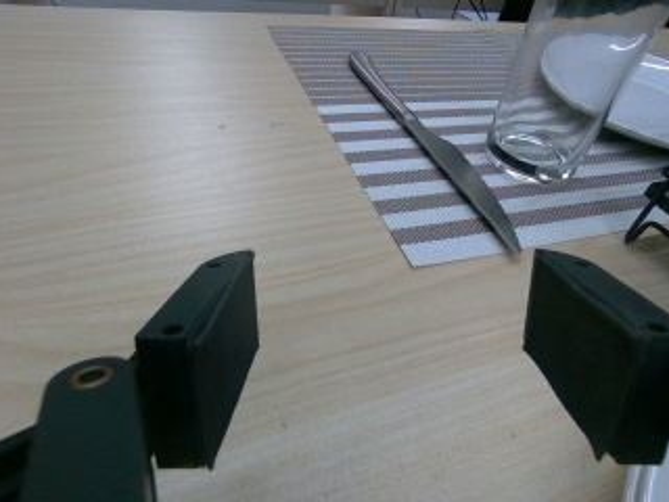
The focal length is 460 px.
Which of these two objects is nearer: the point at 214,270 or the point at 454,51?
the point at 214,270

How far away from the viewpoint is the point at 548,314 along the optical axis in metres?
0.090

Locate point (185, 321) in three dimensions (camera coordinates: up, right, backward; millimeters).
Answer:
(-11, -24, -73)

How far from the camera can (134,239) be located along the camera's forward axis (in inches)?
7.65

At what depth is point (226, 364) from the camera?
0.274ft

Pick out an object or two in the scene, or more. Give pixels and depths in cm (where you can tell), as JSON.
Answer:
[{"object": "upright clear glass", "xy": [565, 95]}, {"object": "knife", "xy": [440, 157], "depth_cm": 25.9}, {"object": "striped placemat", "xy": [417, 224], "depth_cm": 22.1}]

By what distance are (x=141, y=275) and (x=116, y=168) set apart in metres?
0.075

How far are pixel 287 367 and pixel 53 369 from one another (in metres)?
0.074

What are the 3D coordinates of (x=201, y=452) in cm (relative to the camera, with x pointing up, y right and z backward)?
(-3.3, -2.1, -7.4)

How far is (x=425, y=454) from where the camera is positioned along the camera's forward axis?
0.141 metres

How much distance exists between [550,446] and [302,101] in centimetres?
24.4

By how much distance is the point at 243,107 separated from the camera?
28.6 centimetres

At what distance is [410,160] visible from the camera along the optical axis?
264mm

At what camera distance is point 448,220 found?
0.744 feet

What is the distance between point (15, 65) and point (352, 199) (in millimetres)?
235

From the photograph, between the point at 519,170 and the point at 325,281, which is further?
the point at 519,170

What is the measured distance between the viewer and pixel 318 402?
0.149 metres

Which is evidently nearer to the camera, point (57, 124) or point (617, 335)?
point (617, 335)
